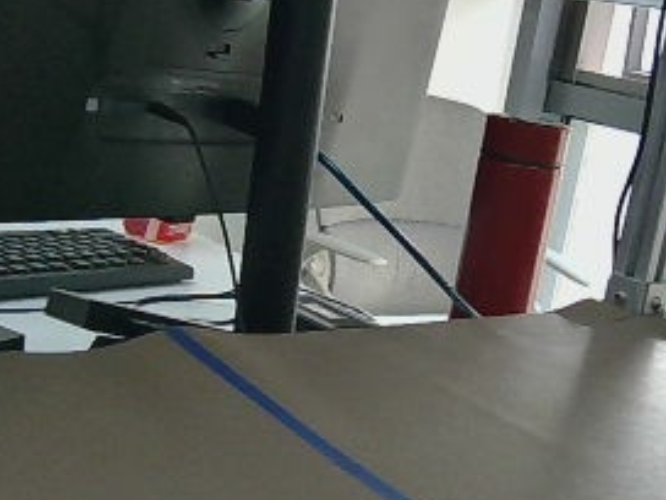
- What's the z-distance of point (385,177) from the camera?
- 91.8 cm.
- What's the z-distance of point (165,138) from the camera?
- 69.9 cm.
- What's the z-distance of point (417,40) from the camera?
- 87.5 cm.
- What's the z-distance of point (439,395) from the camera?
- 58.9 cm.
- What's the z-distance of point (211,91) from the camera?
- 71.5 cm.
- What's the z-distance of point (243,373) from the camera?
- 57.1 cm.
